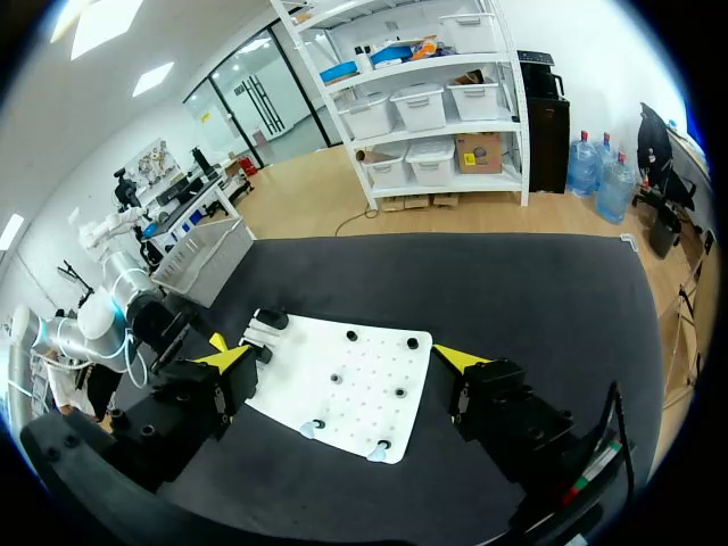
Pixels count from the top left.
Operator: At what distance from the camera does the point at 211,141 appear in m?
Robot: ~3.92 m
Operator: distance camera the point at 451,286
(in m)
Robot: ~0.30 m
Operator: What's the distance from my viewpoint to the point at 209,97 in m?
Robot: ~3.07 m
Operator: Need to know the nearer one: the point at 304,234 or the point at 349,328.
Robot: The point at 349,328
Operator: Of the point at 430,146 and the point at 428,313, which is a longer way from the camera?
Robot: The point at 430,146
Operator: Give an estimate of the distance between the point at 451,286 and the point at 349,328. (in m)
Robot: ~0.15 m
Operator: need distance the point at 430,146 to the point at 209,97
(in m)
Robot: ~4.25 m
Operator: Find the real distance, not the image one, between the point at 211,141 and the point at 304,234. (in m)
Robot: ~3.93 m
